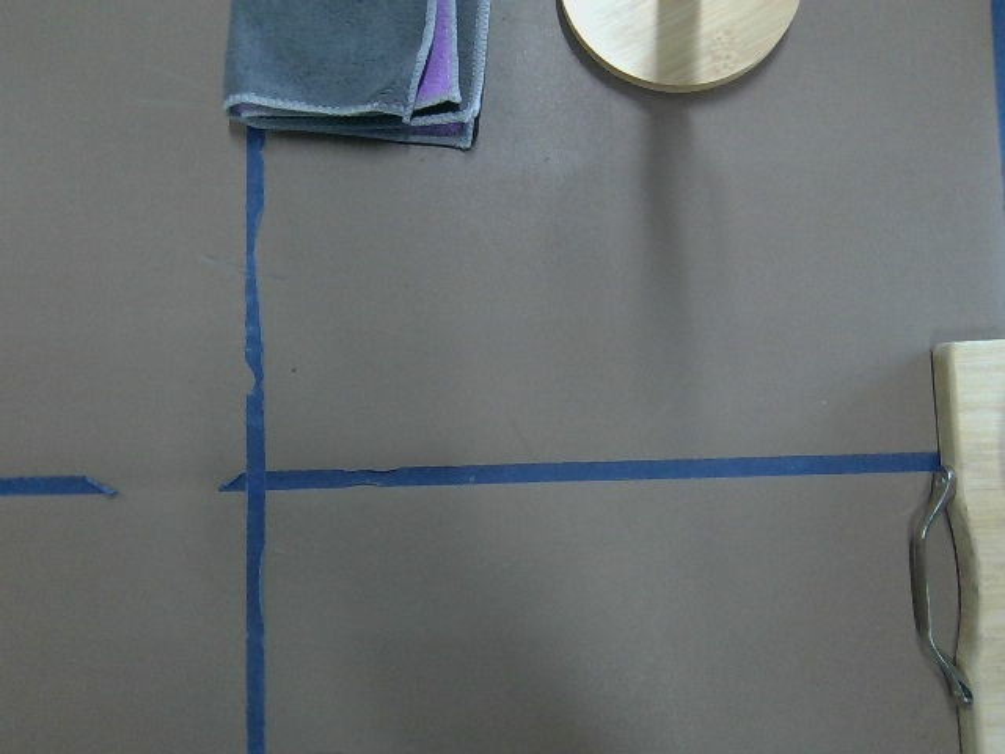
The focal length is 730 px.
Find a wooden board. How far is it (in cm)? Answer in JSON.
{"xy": [668, 46], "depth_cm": 37.7}
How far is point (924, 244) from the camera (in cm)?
38.0
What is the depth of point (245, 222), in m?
0.389
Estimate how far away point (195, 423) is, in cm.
38.3
